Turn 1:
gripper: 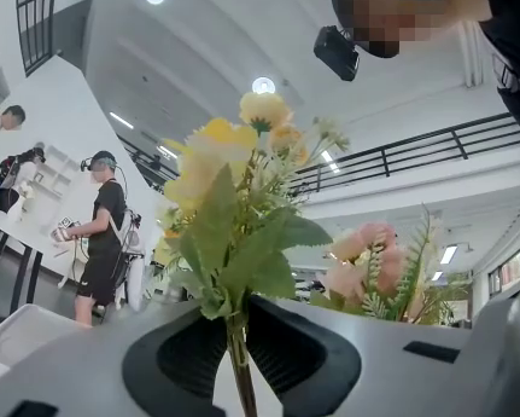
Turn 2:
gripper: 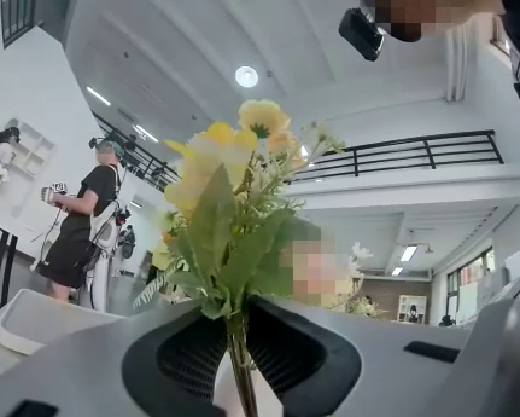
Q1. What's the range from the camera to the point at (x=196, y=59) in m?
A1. Roughly 3.92m.

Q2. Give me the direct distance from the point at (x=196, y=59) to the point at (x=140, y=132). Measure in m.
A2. approx 4.12m

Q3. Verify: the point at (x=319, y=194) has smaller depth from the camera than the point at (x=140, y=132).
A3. yes

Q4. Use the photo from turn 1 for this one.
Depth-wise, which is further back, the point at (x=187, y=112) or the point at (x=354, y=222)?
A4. The point at (x=187, y=112) is the farther one.

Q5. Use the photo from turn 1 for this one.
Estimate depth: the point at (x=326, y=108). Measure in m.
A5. 4.31m.

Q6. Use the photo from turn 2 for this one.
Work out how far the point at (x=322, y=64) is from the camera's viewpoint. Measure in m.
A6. That's 3.64m.

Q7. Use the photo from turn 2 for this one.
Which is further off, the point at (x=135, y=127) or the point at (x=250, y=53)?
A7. The point at (x=135, y=127) is more distant.

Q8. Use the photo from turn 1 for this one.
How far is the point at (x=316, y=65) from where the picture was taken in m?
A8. Its depth is about 3.67m.

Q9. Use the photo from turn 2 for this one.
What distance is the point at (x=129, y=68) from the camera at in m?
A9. That's 3.96m.

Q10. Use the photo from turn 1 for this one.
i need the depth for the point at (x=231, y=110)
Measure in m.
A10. Around 5.24m.

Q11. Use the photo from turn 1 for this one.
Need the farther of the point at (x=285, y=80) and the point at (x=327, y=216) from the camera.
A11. The point at (x=285, y=80).

